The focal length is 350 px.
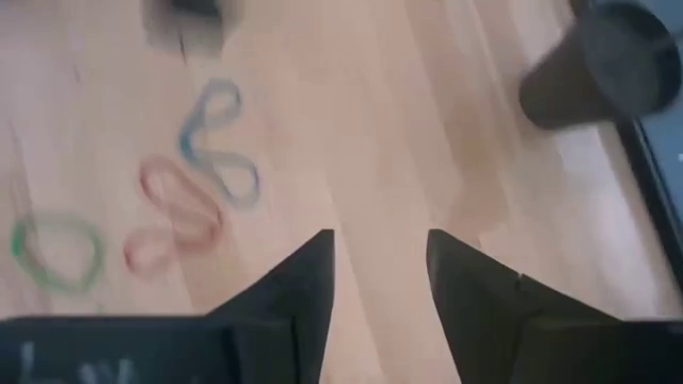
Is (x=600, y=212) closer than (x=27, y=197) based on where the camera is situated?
No

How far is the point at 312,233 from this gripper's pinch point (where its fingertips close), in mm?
213

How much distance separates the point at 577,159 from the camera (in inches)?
16.33

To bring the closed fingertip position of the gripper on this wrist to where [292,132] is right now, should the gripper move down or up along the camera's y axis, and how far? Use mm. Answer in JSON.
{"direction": "up", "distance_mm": 74}

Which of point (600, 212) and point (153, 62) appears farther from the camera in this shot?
point (600, 212)

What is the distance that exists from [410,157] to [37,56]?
33.8 cm

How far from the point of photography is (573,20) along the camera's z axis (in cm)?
44.9

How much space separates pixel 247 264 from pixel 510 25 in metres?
0.412

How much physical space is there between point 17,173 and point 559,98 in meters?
0.488

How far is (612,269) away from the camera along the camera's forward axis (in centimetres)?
40.1

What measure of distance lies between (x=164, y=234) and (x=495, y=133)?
351 millimetres

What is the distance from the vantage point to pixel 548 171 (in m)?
0.400

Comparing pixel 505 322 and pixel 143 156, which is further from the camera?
pixel 143 156

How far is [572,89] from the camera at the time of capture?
1.093 feet

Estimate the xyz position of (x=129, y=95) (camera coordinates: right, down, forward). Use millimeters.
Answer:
(-182, -83, 296)

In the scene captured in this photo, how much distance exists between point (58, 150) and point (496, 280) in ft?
1.096

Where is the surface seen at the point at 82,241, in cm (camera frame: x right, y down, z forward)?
(-20.4, 3.9, 27.0)

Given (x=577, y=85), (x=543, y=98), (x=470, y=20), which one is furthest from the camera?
(x=470, y=20)

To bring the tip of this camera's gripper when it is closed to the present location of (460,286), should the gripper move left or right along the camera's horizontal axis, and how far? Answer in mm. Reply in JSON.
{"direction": "right", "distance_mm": 17}

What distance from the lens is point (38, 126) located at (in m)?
0.275

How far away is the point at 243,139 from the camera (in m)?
0.316

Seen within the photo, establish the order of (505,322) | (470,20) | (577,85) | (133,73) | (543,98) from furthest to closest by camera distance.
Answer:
(470,20) > (543,98) > (577,85) > (133,73) > (505,322)

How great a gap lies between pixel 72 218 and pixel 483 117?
1.327ft

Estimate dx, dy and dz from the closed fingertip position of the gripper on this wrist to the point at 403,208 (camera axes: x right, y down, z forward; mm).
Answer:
(51, -2, 237)

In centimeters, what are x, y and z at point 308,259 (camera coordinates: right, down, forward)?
(-0.8, 1.7, 8.4)

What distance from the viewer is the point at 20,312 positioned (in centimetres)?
25.3

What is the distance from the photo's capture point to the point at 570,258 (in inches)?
15.28
